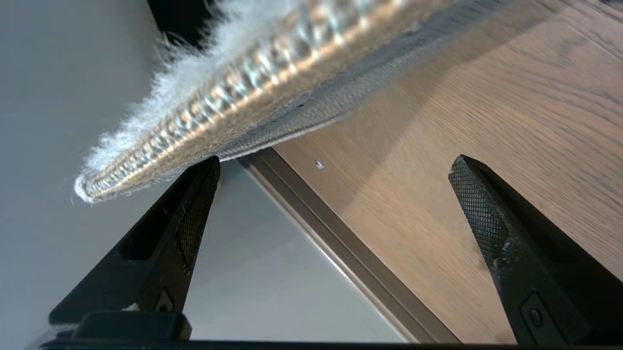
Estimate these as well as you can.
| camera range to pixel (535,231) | 79 millimeters |
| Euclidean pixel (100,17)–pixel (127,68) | 48 millimeters |
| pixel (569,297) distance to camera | 62 millimeters |
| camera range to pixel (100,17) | 230 millimeters |
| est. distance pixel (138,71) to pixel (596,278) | 329 millimeters |
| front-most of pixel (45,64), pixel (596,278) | pixel (596,278) |
